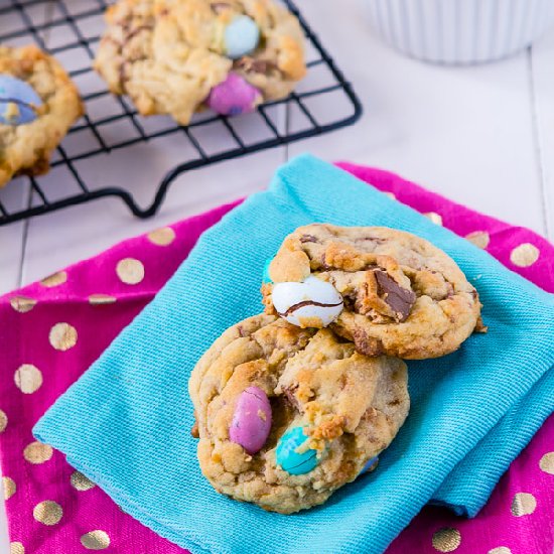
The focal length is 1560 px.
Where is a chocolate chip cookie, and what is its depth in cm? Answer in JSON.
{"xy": [292, 413], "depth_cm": 53.6}
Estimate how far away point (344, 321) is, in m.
0.536
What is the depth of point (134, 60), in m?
0.691
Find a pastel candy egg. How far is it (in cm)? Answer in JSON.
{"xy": [307, 302], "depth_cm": 53.5}
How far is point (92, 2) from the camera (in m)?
0.797
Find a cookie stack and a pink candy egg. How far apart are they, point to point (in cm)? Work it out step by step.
Cookie stack: pixel (324, 363), depth ≈ 53.8 cm
Pink candy egg: pixel (251, 420), depth ≈ 52.8 cm
Offset in the image plane ≈ 3.2 cm
Depth offset = 53.8 - 52.8 = 1.0 cm
Distance = √(offset in the image plane² + depth offset²) = √(3.2² + 1.0²) = 3.4 cm
